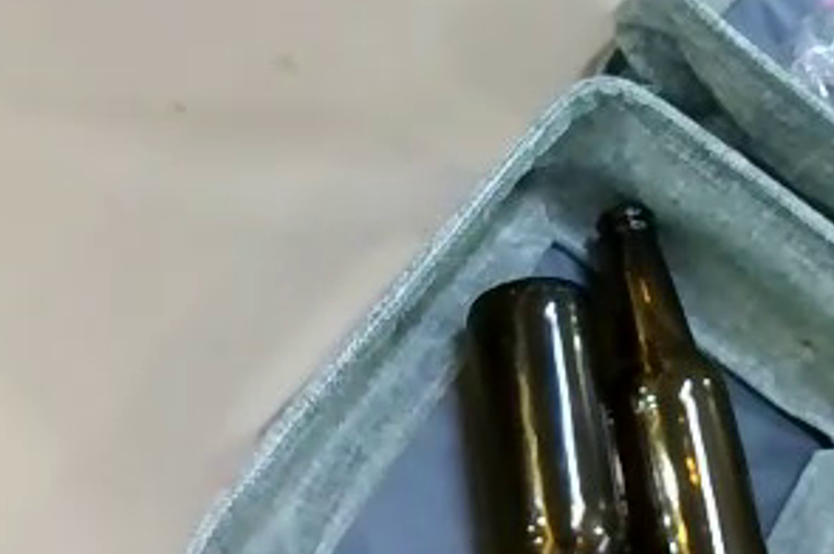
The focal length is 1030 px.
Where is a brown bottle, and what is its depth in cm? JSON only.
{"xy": [696, 527], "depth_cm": 38.9}
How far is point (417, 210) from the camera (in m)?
0.476
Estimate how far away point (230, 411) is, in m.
0.408
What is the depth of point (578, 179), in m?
0.464
